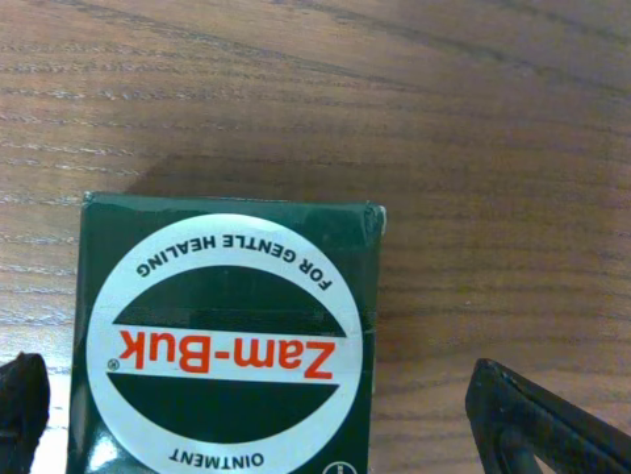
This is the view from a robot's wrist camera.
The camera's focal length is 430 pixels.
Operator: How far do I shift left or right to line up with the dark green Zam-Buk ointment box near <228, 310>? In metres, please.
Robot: 0.005 left
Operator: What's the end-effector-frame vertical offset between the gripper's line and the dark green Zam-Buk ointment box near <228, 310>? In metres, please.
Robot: 0.022 up
